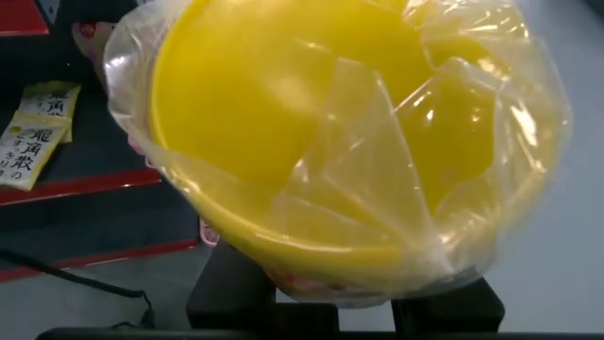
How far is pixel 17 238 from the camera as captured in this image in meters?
1.004

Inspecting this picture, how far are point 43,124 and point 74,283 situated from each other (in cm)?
61.2

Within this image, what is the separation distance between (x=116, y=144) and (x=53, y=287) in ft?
2.204

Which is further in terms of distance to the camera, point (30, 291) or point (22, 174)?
point (30, 291)

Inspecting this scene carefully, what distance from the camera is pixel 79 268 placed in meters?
1.067

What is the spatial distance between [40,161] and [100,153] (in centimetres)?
11.5

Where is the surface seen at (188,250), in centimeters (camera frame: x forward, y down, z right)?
(112.4, 28.9, -41.1)

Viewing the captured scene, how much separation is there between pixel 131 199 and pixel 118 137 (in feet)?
1.330

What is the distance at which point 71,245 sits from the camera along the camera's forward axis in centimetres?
100.9

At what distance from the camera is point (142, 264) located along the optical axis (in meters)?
1.091

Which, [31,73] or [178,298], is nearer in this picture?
[31,73]

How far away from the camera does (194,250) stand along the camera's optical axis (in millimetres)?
1126

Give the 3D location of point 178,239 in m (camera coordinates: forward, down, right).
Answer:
(1.041, 0.230, -0.412)

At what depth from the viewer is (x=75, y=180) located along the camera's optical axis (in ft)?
2.295

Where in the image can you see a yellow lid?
(330,123)

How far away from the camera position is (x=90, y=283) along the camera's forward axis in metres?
1.047

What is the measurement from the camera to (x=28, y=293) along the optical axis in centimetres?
102.9
